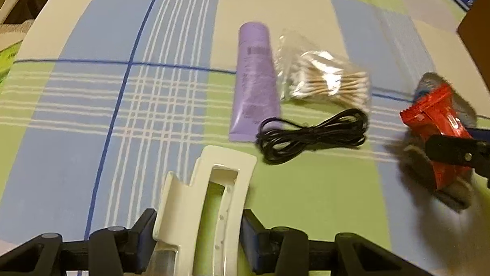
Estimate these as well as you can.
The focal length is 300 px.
The camera is separated from the checked tablecloth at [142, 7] by 11.6 inches.
The camera is separated from the purple tube by 9.0 inches.
The span of the purple tube from edge to edge is 1.3 inches.
